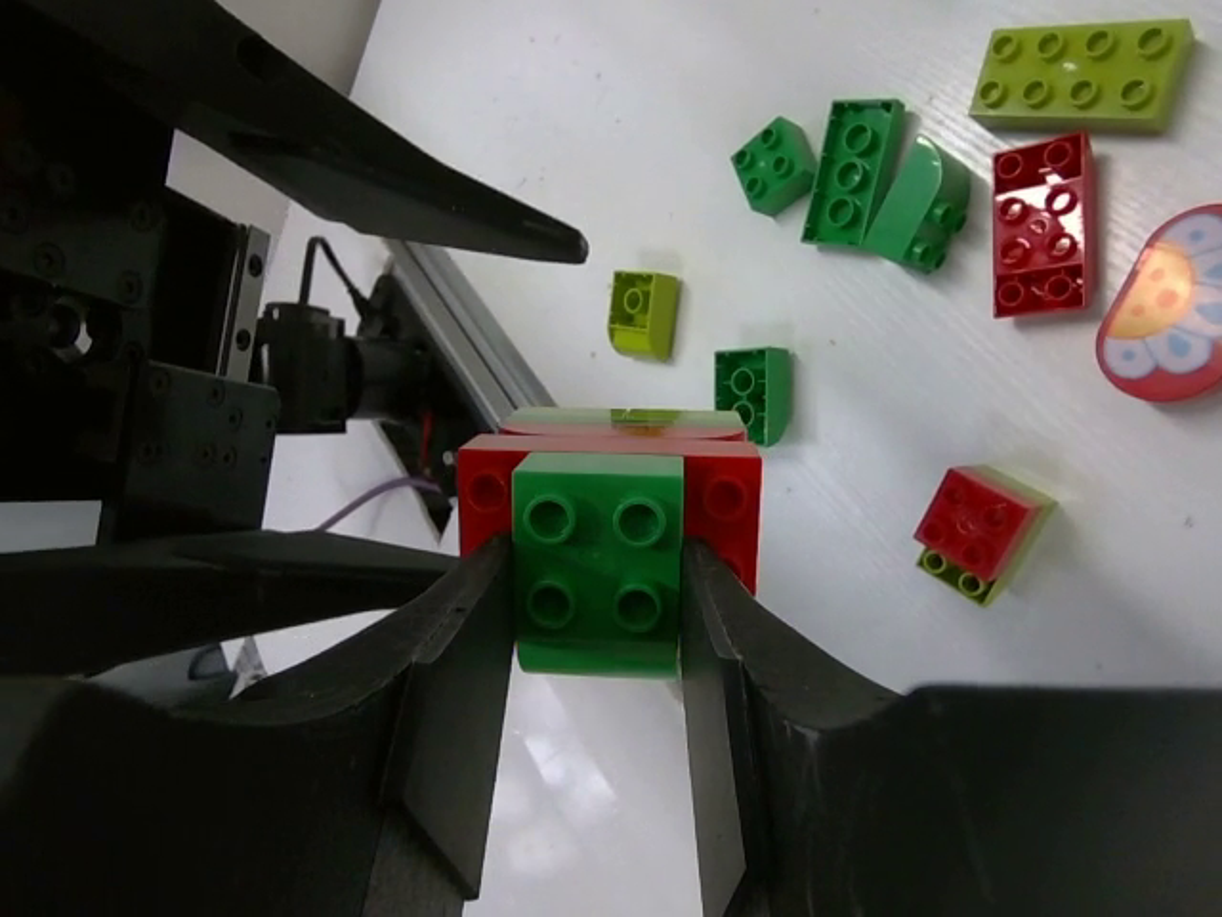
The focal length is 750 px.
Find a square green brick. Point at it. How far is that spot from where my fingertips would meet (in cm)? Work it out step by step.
Where the fingertips would meet: pixel (598, 549), depth ≈ 14.9 cm
Square green brick: pixel (642, 297), depth ≈ 40.7 cm
Forward = object depth - fingertip depth = 40.7 - 14.9 = 25.8 cm
Right of the fingertips ≈ 1.4 cm
Down from the fingertips ≈ -10.4 cm
Straight-line distance = sqrt(forward^2 + right^2 + down^2) = sqrt(25.8^2 + 1.4^2 + (-10.4)^2) = 27.9 cm
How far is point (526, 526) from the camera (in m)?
0.135
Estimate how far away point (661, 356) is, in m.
0.414
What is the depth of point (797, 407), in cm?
36.7
